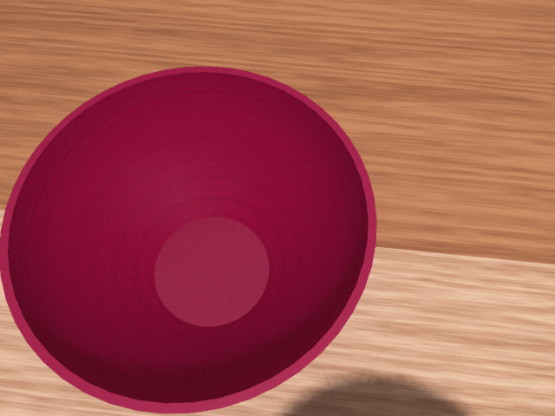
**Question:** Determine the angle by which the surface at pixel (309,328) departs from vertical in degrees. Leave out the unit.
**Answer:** 27

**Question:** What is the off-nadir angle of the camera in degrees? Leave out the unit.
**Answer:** 25

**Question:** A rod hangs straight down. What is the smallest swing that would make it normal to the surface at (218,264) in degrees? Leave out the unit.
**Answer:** 0

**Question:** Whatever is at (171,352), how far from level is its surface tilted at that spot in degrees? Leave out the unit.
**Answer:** 50

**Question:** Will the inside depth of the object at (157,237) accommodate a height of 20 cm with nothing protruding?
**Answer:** nope

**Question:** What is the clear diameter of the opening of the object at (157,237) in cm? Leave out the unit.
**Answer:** 20

